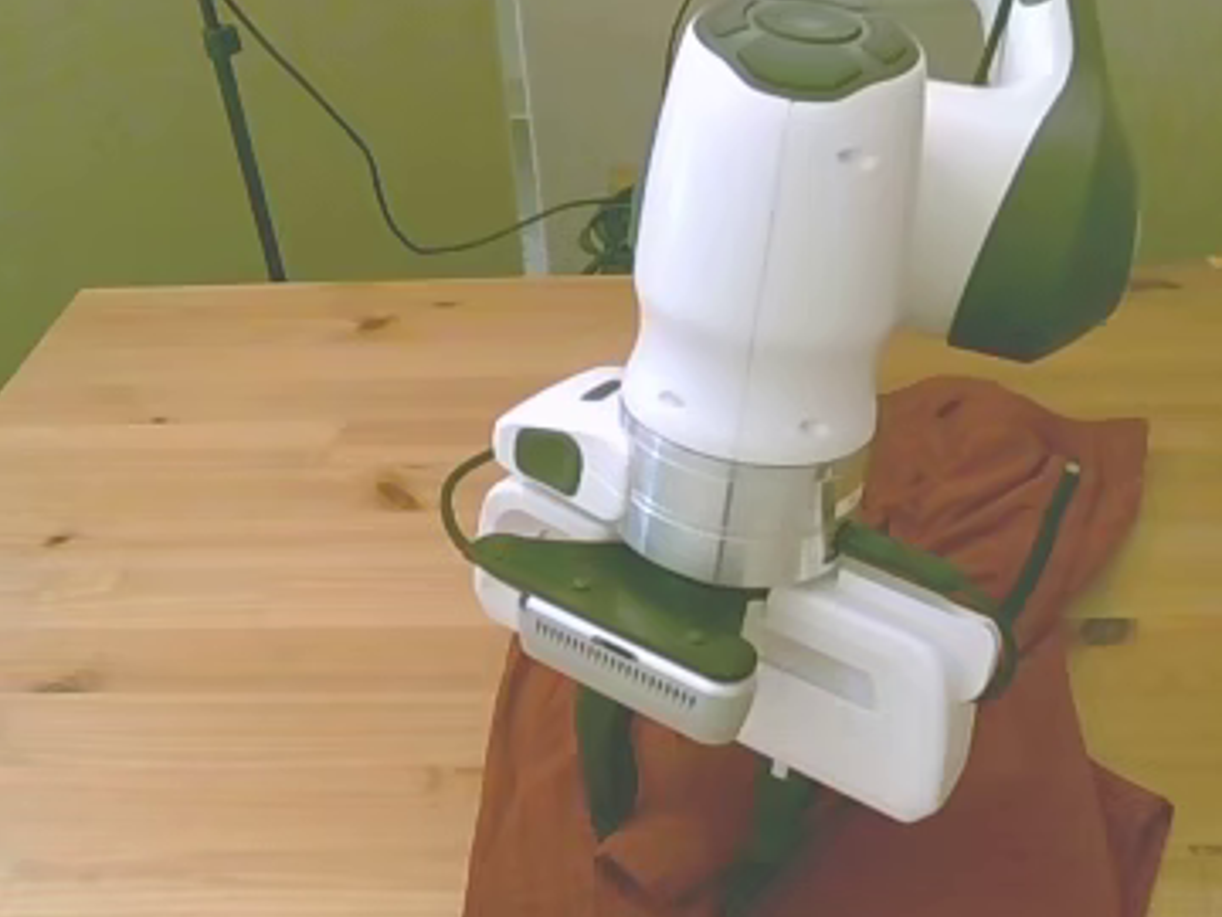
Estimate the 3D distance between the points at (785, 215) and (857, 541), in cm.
12.1
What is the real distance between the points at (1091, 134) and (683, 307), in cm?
16.8
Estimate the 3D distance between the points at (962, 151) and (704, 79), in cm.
11.8
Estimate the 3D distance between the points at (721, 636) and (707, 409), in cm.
9.9
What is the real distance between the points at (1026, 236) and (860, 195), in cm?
9.9
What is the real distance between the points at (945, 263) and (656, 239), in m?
0.115
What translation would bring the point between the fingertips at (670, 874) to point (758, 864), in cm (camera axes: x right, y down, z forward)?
3.3, -2.0, -4.5
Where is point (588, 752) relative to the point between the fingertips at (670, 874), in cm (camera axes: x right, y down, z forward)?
-3.3, -5.4, -1.2
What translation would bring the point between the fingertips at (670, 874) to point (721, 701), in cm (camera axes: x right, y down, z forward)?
1.8, -8.8, -6.8
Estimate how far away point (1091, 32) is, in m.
0.520
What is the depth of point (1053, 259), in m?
0.462
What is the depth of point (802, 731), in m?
0.467
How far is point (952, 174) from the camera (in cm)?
46.6
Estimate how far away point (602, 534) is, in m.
0.484
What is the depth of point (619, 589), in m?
0.495
